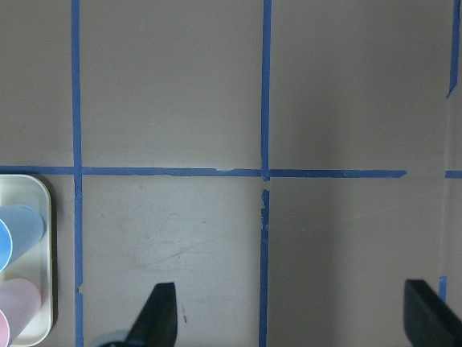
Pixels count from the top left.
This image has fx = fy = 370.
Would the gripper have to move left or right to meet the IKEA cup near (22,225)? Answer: Left.
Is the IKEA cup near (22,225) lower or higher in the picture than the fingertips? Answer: Higher.
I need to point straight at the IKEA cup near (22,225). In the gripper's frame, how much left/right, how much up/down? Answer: 282 millimeters to the left, 51 millimeters down.
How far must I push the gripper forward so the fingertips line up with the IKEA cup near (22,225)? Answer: 253 millimeters.
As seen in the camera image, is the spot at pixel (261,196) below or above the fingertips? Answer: Above.
